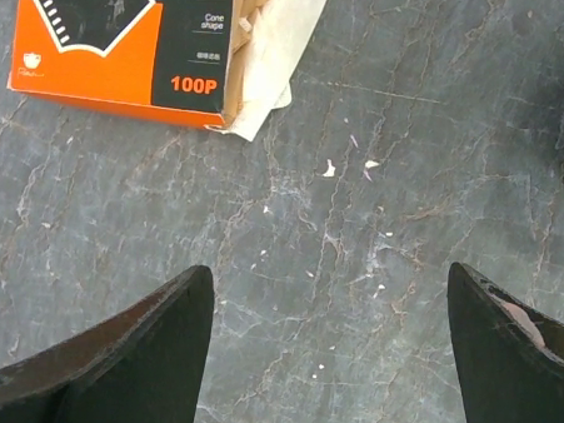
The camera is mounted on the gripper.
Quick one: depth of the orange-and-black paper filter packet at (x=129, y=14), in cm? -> 30.0
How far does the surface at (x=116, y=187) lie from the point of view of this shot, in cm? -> 36.5
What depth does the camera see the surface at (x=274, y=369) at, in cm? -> 33.4
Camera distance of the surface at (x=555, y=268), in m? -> 0.286
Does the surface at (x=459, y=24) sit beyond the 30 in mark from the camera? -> no
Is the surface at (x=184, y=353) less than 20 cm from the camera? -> yes
